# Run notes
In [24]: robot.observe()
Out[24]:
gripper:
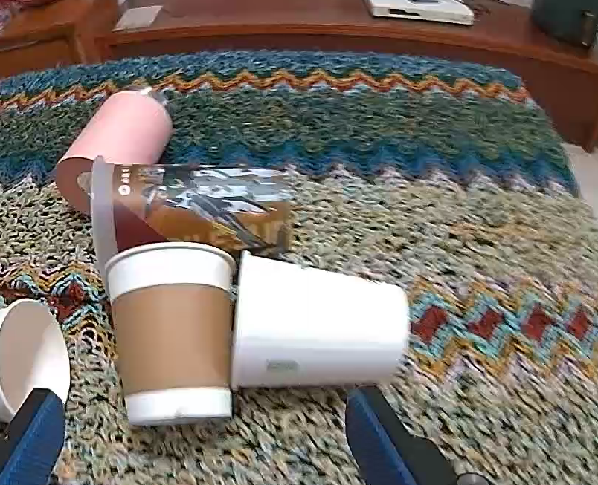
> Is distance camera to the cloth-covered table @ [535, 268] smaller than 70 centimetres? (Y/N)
Y
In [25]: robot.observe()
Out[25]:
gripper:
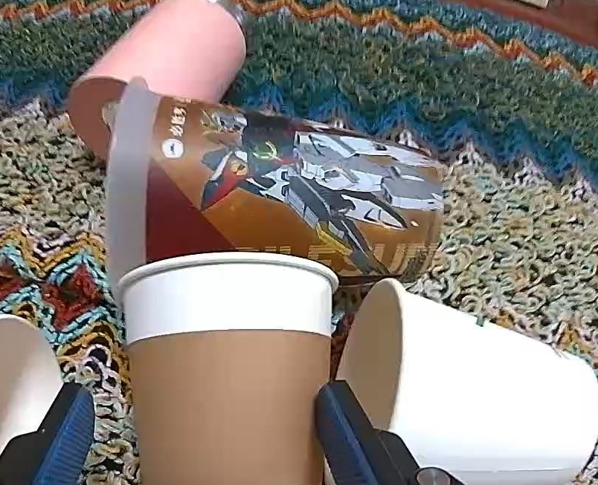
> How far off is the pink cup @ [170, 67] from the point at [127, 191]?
9.1 centimetres
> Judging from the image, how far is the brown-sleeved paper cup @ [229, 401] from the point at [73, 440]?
3.7 centimetres
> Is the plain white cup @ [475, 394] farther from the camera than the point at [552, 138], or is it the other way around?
the point at [552, 138]
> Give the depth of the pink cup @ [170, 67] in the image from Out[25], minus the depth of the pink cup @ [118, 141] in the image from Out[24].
-10.8 centimetres
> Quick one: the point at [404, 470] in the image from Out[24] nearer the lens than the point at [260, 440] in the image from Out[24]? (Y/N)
Y
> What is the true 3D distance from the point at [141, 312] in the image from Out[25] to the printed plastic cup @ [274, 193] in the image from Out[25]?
5.7 centimetres
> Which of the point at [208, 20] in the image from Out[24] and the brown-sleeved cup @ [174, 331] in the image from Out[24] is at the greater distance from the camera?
the point at [208, 20] in the image from Out[24]
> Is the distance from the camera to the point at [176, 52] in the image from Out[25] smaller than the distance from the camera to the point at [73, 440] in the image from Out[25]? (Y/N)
N
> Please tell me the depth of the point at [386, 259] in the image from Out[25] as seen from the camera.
15.8 centimetres
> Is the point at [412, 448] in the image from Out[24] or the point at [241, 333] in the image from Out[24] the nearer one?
the point at [412, 448] in the image from Out[24]
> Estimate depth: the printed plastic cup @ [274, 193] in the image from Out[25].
14.2 centimetres
